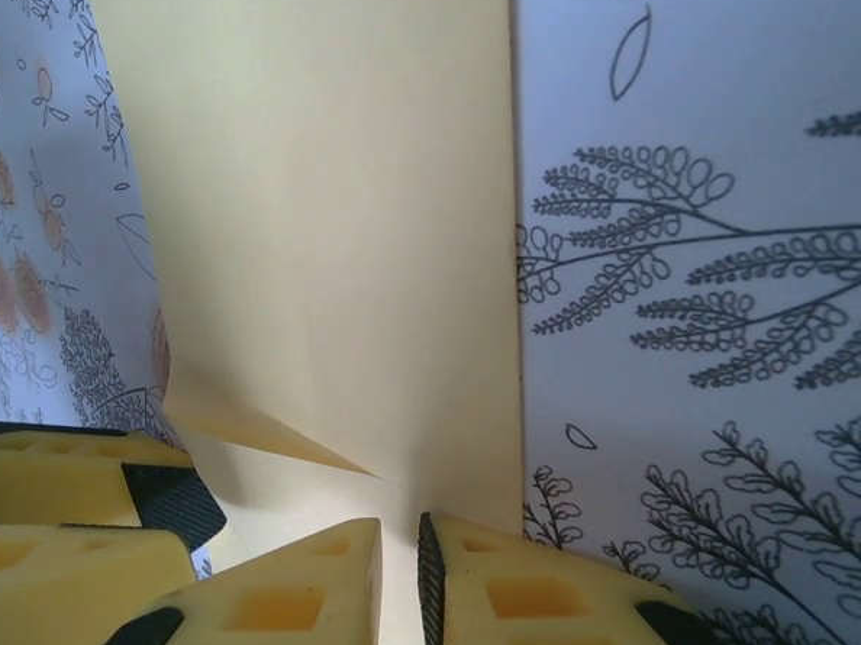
**Question:** Please say if the yellow paper sheet @ (321, 123) is on the left or right of the tool.
**Answer:** Left

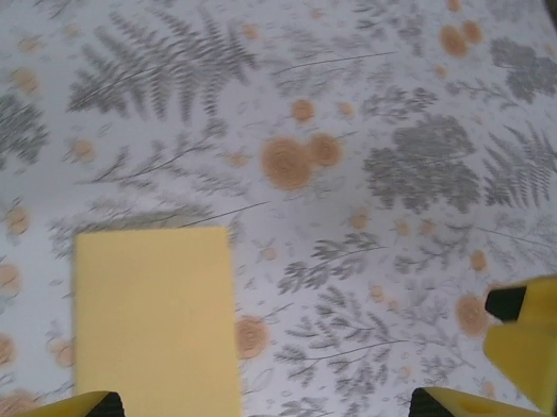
**Question:** Please say if the yellow paper sheet @ (153, 289) is on the left or right of the tool.
**Answer:** Left

